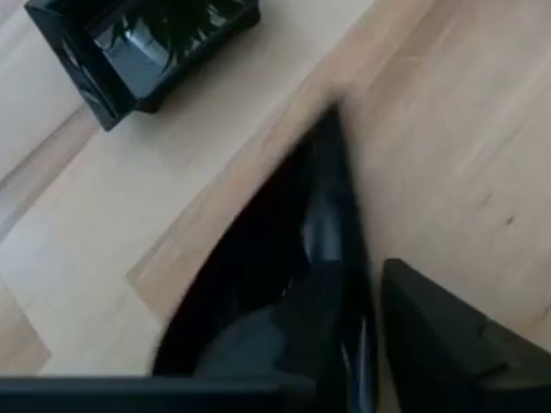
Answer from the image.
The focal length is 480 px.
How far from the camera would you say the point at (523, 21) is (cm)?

About 11.1 cm from the camera.

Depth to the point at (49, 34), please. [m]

About 0.147 m from the camera.

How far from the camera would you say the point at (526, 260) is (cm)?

I'd estimate 9.8 cm.

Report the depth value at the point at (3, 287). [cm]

Somewhere near 14.6 cm.

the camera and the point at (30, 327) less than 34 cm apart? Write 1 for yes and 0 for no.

1

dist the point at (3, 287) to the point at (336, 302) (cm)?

The distance is about 10.9 cm.

